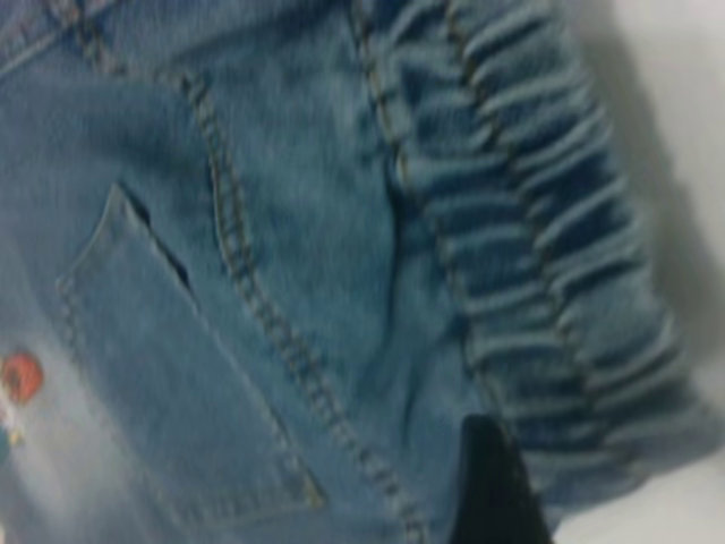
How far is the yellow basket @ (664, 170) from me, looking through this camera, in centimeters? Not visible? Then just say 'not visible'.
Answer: not visible
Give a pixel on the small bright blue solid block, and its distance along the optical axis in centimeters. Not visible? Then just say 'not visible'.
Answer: not visible
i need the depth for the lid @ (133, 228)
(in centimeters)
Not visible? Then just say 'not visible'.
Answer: not visible
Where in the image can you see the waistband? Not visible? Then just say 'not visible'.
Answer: (544, 227)
